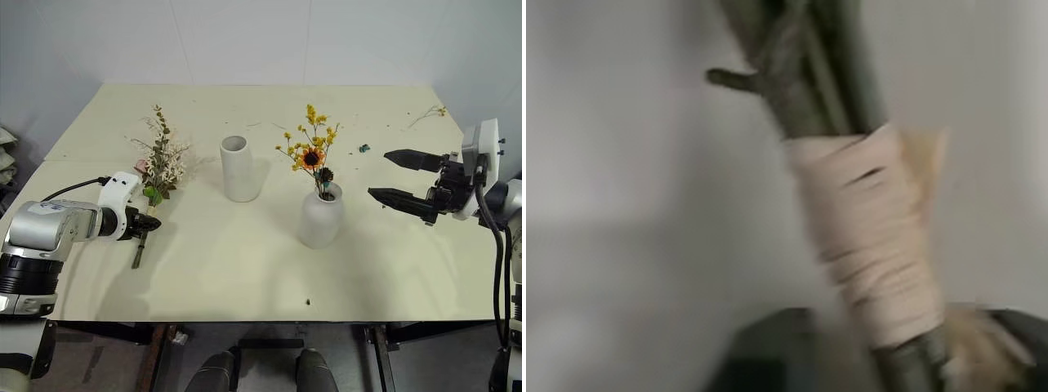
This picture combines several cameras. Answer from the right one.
Report the depth value at the pale tape wrap at (871, 232).
[1] 14 millimetres [2] 84 millimetres [3] 46 millimetres [4] 26 millimetres
[2]
Report the depth value at the spot at pixel (741, 379).
[1] 114 millimetres [2] 174 millimetres [3] 75 millimetres
[3]
Report the depth value at the spot at pixel (1035, 171).
[1] 28 millimetres [2] 57 millimetres [3] 116 millimetres
[3]
